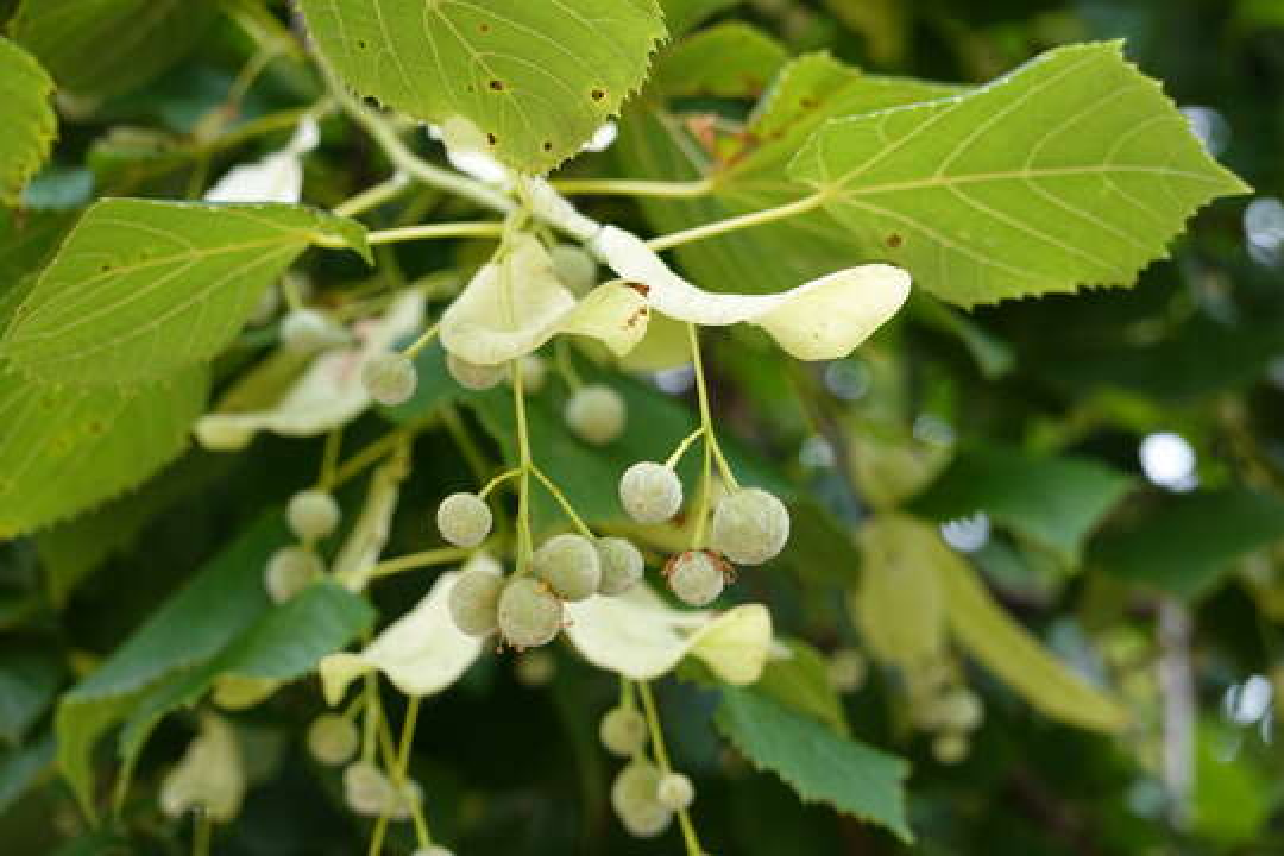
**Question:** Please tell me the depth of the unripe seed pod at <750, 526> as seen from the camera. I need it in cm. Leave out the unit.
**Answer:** 27.0

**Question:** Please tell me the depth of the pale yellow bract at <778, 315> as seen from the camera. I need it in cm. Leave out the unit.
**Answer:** 26.8

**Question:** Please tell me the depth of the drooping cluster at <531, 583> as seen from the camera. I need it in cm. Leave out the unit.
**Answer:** 27.5

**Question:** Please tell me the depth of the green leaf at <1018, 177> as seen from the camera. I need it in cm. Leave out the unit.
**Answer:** 31.6

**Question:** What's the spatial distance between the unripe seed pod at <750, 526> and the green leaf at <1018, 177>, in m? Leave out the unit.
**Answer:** 0.075

